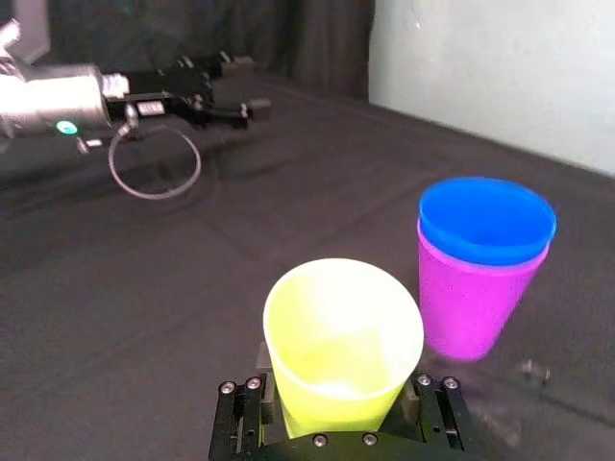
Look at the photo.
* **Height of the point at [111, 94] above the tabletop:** 0.11 meters.
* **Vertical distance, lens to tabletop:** 0.20 meters.
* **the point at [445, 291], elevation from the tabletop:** 0.06 meters.
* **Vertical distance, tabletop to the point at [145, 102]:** 0.10 meters.
